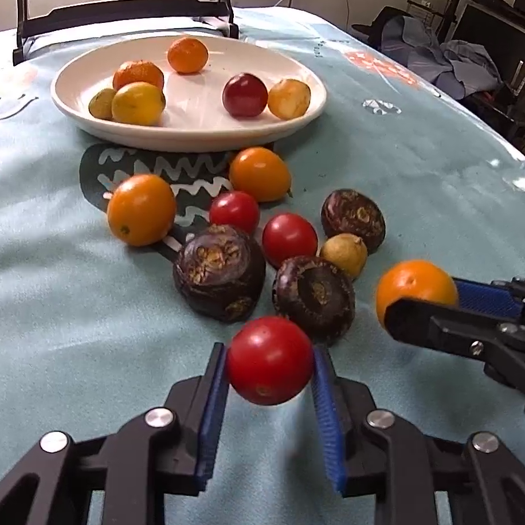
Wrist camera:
direction to move the stand at pixel (125,8) to reach the red tomato at pixel (270,360), left or right: right
In image terms, the vertical direction the red tomato at pixel (270,360) must move to reach the white plate at pixel (85,120) is up.
Pushing the stand at pixel (125,8) to the white plate at pixel (85,120) moves it, in depth from the camera, closer
Horizontal move in the image needed to bring the red tomato at pixel (270,360) to the white plate at pixel (85,120): left.
toward the red tomato at pixel (270,360), the camera-relative depth direction for the white plate at pixel (85,120): closer
